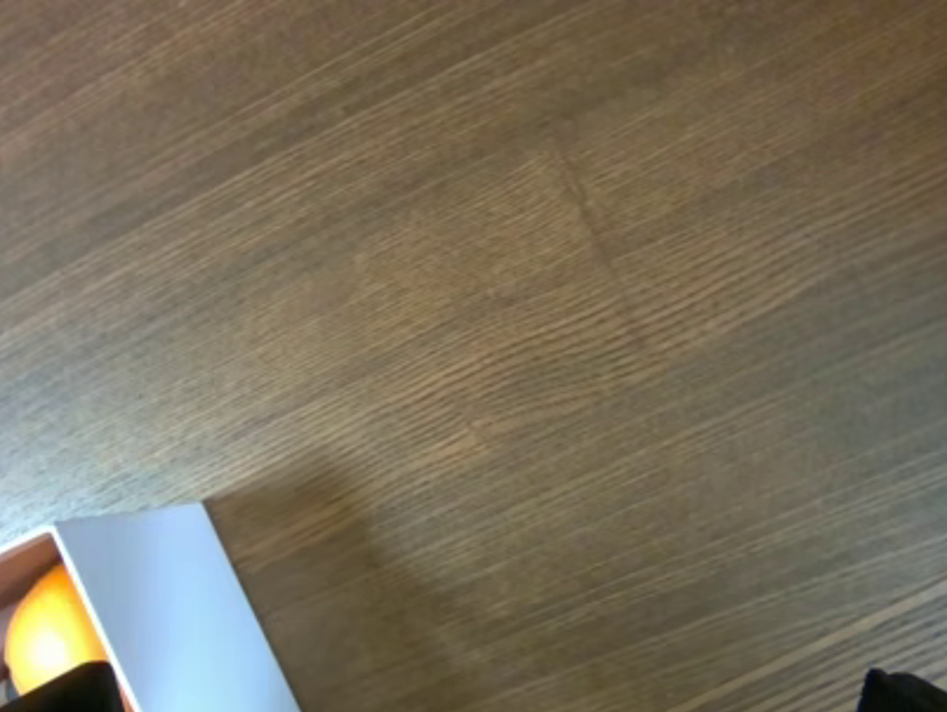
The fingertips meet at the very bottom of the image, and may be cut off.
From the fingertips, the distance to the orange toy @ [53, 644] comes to 0.223 m.
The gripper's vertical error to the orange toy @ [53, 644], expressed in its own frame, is 0.102 m down.
